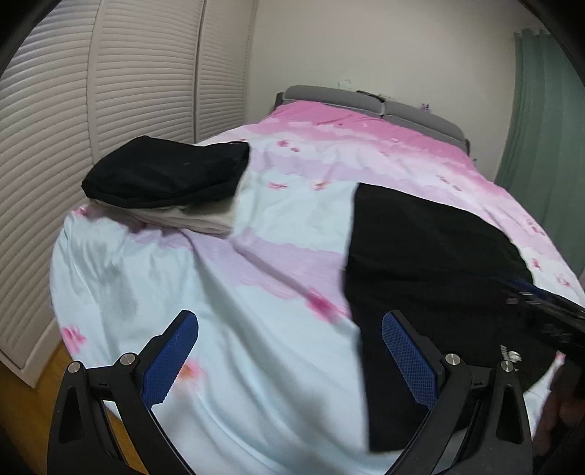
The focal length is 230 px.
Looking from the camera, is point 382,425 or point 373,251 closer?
point 382,425

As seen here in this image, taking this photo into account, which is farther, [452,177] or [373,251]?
[452,177]

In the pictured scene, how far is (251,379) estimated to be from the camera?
0.18 m

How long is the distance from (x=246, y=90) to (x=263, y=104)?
25.8 cm

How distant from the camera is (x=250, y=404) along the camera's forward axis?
162 millimetres

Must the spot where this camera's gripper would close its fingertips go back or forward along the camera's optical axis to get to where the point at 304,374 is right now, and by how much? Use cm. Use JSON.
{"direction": "forward", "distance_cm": 3.9}

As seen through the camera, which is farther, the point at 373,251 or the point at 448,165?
the point at 448,165

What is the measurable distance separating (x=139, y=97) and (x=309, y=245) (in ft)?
4.11

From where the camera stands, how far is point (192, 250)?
309mm

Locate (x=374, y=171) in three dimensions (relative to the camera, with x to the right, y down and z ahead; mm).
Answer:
(252, -229, 608)

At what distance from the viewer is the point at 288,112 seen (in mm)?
1342

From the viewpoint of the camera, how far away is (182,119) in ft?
4.07

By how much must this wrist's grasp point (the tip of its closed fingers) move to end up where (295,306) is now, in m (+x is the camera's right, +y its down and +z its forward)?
(0.007, 0.029, 0.110)

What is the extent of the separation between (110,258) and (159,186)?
14.1cm

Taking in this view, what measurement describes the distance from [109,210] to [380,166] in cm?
73.1

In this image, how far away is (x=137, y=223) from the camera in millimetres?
347

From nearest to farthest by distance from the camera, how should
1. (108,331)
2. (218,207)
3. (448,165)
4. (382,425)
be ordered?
(382,425) < (108,331) < (218,207) < (448,165)

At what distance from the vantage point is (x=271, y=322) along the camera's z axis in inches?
8.61

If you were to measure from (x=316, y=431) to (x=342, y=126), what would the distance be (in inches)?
58.73

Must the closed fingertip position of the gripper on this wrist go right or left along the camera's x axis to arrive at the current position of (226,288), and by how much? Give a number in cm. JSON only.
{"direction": "left", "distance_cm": 6.9}

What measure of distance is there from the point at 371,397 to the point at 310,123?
4.680 feet

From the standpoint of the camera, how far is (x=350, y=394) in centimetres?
15.8

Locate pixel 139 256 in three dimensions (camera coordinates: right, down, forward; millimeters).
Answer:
(-211, 12, 266)

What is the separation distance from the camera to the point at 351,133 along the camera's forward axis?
1158 mm

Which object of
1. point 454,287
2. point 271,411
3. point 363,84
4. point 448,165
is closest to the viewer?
point 271,411

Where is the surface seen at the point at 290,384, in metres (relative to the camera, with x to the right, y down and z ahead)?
(0.001, 0.114, 0.164)

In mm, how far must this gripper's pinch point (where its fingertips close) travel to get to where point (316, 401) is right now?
95
